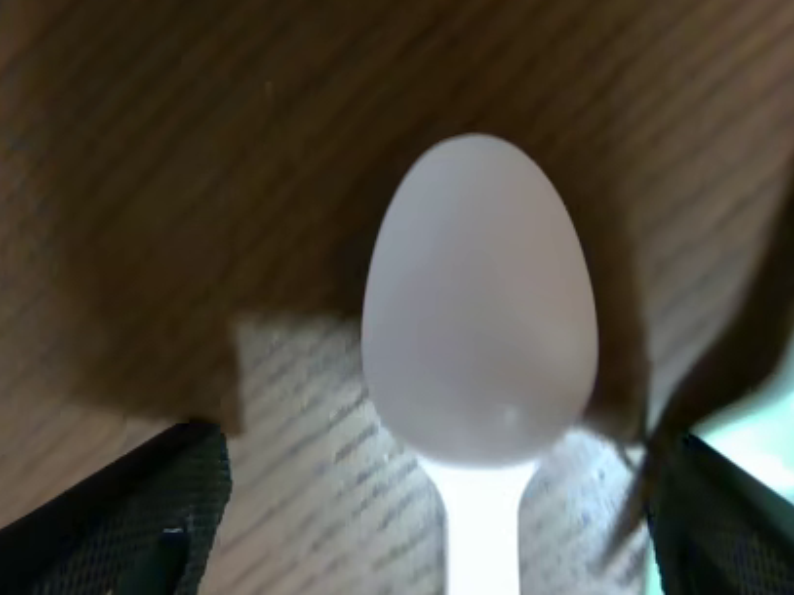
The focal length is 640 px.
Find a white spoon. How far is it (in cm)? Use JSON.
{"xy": [480, 303], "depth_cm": 9.0}
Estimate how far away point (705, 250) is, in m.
0.093
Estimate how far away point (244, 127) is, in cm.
8.9
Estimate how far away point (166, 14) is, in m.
0.086
